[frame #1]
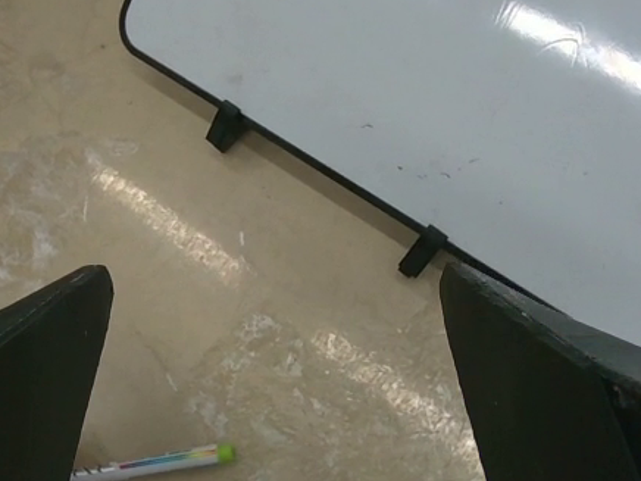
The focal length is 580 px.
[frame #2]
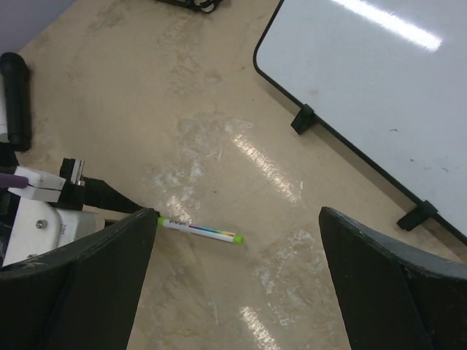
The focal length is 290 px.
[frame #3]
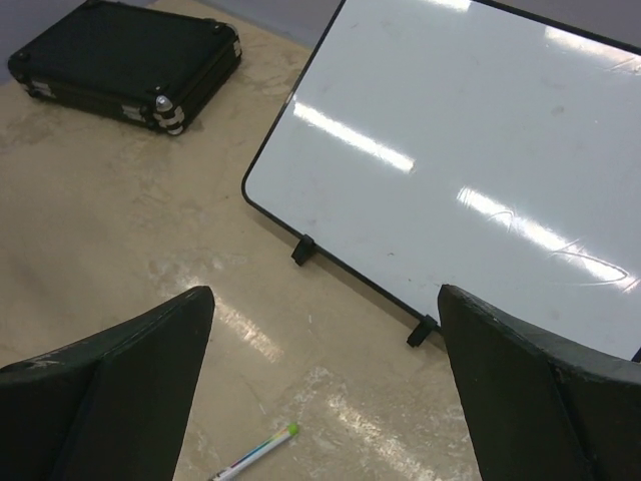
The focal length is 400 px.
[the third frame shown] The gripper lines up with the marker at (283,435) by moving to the left.
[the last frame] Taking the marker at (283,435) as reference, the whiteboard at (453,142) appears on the right side in the photo.
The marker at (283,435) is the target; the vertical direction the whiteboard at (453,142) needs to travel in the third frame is down.
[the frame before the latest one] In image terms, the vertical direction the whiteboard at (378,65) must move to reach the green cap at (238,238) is down.
